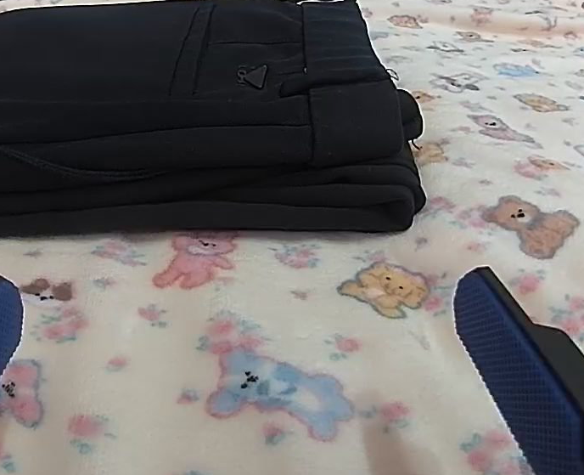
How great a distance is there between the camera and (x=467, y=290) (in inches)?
4.65

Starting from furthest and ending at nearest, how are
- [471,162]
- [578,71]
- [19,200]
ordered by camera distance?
[578,71]
[471,162]
[19,200]

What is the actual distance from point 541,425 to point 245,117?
188 mm

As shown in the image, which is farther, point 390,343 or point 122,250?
point 122,250

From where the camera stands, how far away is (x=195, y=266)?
200mm

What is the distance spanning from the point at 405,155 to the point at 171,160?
106 millimetres

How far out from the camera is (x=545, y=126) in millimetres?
298

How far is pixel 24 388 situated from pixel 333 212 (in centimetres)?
14.0

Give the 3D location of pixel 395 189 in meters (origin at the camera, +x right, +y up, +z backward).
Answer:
(0.045, 0.019, -0.221)

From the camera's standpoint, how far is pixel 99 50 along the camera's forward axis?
0.950ft

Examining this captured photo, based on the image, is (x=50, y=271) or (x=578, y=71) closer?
(x=50, y=271)

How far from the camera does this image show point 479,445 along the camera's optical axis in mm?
132

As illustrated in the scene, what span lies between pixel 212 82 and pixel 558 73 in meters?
0.290

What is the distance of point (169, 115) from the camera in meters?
0.231

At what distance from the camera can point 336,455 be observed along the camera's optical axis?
0.431 ft

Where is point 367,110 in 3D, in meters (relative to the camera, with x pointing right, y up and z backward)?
(0.036, 0.058, -0.236)

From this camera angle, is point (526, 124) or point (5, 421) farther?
point (526, 124)

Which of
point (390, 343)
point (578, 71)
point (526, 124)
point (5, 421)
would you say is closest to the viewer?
point (5, 421)

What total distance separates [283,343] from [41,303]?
8.6 centimetres

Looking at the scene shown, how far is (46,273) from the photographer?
18.9 centimetres

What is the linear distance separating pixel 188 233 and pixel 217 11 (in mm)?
185

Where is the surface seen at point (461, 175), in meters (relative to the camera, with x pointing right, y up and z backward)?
(0.082, 0.027, -0.244)

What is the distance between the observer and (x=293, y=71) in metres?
0.277
